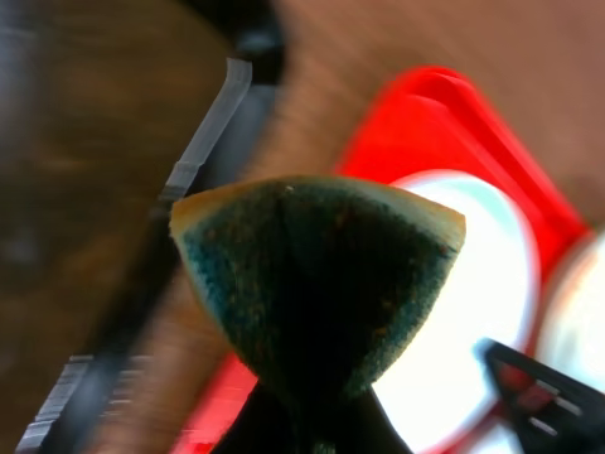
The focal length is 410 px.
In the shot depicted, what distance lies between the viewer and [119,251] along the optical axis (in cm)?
18.0

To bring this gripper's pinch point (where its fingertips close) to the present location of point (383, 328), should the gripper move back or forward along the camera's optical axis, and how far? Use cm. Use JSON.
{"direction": "back", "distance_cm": 2.7}

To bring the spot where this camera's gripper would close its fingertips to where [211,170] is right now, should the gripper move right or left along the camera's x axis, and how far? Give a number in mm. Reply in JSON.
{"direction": "left", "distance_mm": 45}

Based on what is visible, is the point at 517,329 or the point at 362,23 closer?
the point at 362,23

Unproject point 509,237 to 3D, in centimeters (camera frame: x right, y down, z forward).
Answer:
(15.2, 0.8, 29.4)

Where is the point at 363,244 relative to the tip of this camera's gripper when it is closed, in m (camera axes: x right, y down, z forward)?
(0.009, -0.031, -0.023)

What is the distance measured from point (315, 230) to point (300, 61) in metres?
0.154

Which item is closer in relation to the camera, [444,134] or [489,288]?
[444,134]

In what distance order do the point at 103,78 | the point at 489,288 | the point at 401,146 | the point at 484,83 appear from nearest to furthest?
the point at 103,78
the point at 401,146
the point at 484,83
the point at 489,288

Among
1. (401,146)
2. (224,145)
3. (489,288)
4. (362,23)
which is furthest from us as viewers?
(489,288)

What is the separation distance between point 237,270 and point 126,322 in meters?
0.140

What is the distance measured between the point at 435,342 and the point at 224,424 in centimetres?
15.1

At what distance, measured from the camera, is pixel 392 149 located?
0.777ft

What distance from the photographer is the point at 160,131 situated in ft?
0.585

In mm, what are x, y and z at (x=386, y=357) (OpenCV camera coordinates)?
(14, 22, 68)

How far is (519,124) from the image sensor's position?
0.935 feet

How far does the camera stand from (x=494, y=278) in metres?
0.296

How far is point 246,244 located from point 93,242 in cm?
12.8

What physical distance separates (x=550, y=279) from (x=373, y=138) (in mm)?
214

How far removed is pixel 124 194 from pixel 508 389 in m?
0.275

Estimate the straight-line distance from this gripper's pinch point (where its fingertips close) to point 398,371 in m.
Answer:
0.198

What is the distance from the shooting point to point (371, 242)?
0.072 meters

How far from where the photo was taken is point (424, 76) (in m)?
0.223

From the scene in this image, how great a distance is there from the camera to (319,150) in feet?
0.715

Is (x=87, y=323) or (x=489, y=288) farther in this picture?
(x=489, y=288)

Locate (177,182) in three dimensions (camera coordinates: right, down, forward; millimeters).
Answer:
(-56, -20, 185)

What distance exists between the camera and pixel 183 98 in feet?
0.589
